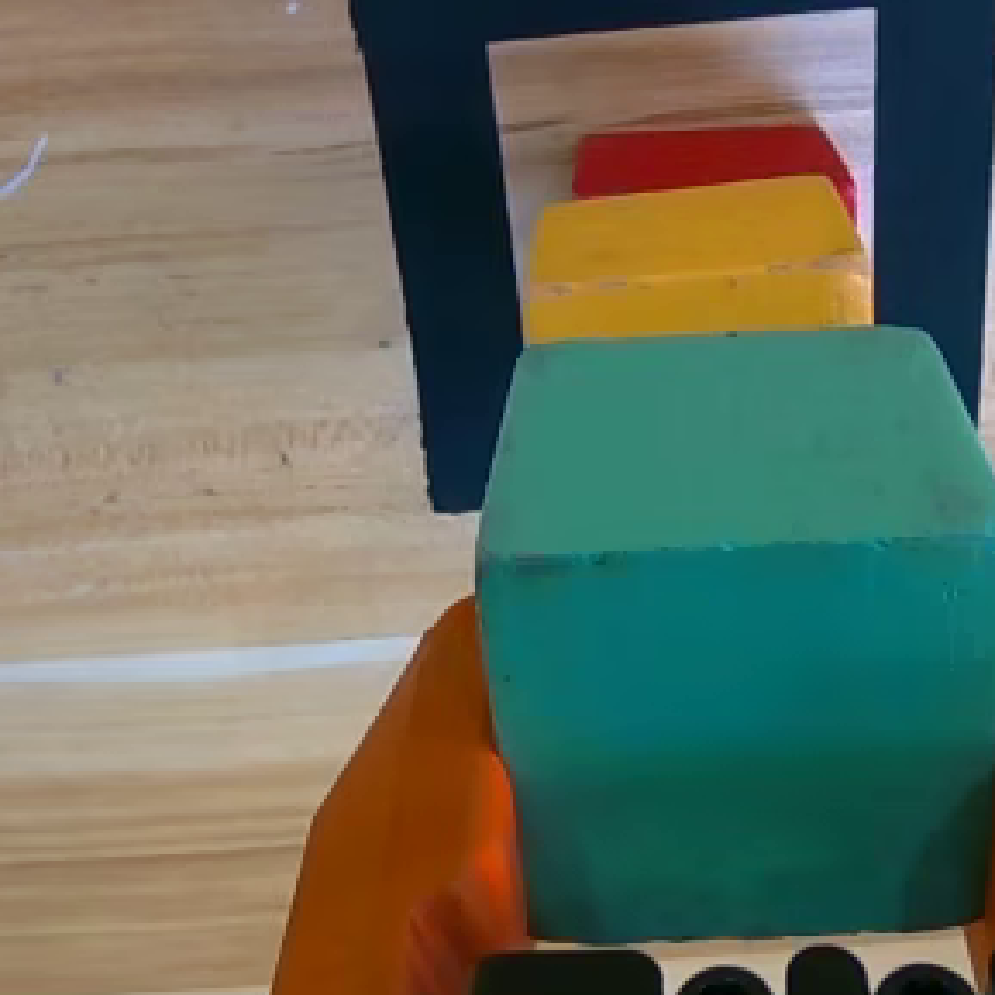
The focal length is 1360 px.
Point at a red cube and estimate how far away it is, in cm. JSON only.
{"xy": [714, 156], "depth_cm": 21.2}
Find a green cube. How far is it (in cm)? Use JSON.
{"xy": [741, 628], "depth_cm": 10.6}
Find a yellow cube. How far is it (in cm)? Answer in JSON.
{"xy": [700, 256], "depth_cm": 16.1}
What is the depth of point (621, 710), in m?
0.110
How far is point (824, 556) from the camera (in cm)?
10.3
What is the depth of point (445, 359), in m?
0.241
